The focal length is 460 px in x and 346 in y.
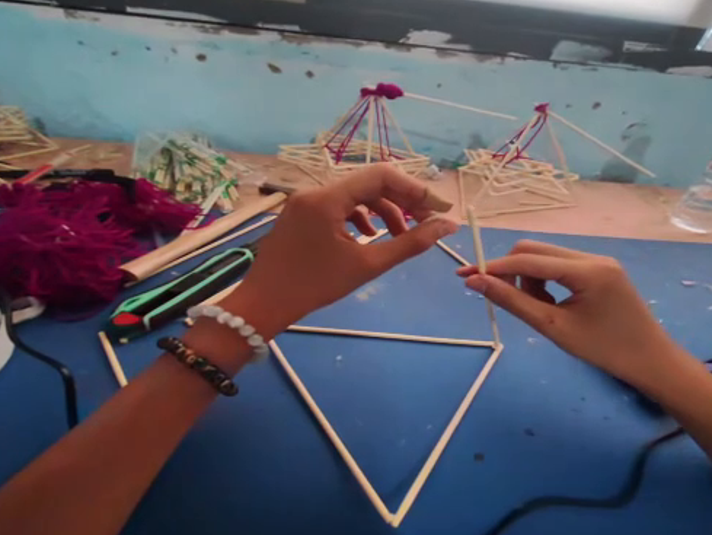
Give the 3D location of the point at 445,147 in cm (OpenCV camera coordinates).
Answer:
(15.3, -27.0, 76.8)

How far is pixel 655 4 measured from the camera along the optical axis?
0.597 meters

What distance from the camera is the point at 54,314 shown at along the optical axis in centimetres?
38.2

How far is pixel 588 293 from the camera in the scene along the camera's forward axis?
0.849 ft

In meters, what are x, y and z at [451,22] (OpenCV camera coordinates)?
(0.130, -0.440, 0.608)

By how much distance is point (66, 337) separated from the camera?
36.0cm

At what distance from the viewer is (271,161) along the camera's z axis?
67.7cm

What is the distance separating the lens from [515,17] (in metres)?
0.607

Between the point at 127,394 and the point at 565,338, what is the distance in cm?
24.0

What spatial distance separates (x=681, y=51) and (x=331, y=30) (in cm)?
51.8

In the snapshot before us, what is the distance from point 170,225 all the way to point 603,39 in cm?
67.1

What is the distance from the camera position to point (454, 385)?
340 millimetres

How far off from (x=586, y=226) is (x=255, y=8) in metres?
0.580

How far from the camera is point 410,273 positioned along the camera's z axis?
1.517 feet

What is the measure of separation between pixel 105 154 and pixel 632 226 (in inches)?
29.93

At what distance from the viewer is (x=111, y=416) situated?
233mm

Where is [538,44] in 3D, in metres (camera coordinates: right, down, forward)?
(0.260, -0.419, 0.633)
